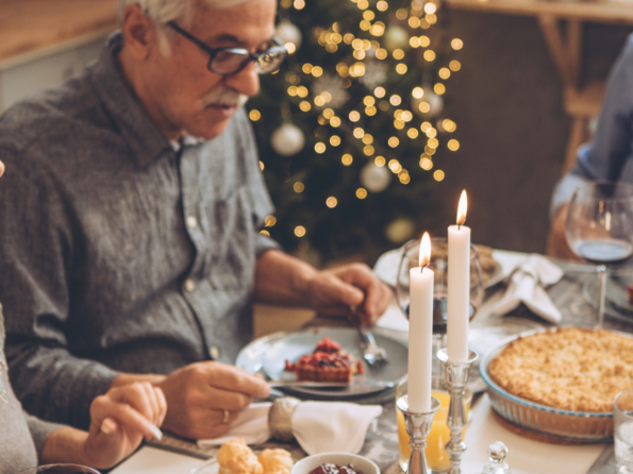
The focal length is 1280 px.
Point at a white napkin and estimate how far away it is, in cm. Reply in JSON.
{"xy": [307, 426], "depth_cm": 145.0}
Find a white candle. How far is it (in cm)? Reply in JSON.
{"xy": [420, 334], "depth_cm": 114.3}
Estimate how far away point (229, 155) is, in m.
2.02
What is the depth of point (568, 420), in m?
1.45
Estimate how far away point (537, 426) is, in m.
1.47
